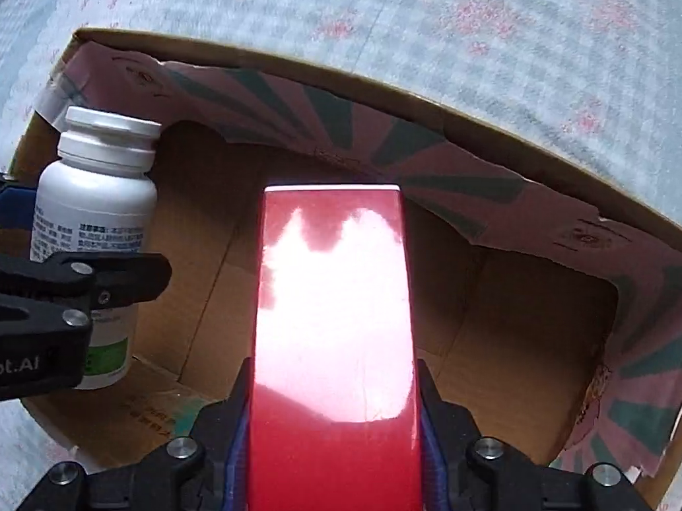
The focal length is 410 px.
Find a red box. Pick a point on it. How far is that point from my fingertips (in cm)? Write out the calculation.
Where the fingertips would meet: pixel (334, 381), depth ~ 12.9 cm
Red box: pixel (336, 474), depth ~ 8.6 cm
Ahead = object depth - fingertip depth = 8.6 - 12.9 = -4.3 cm
Right of the fingertips ~ 0.0 cm
Down from the fingertips ~ 1.1 cm
Total distance = sqrt(ahead**2 + right**2 + down**2) = sqrt((-4.3)**2 + 0.0**2 + 1.1**2) = 4.4 cm
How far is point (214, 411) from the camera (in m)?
0.09
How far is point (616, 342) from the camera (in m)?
0.16
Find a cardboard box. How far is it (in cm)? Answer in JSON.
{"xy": [527, 334], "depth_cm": 18.8}
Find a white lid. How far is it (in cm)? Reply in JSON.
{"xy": [116, 140], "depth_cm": 11.5}
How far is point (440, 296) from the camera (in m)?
0.20
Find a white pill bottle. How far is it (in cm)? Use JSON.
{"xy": [98, 194], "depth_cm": 11.4}
